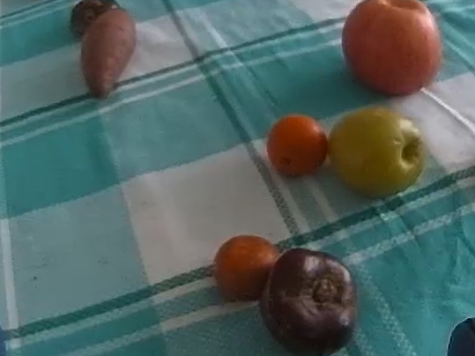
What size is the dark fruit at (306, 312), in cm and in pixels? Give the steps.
Physical span ≈ 4.6 cm
Edges: (291, 352), (329, 255)
Span in pixels = √((329 - 291)² + (352 - 255)²) = 104 px
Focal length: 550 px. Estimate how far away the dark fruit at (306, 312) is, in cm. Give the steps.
Distance = focal length × physical span / span in pixels = 550 × 4.6 / 104 = 24.3 cm
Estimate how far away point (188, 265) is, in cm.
27.7
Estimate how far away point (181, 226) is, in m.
0.295
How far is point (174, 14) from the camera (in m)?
0.450
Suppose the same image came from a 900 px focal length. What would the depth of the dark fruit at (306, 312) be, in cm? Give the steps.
Distance = focal length × physical span / span in pixels = 900 × 4.6 / 104 = 39.8 cm
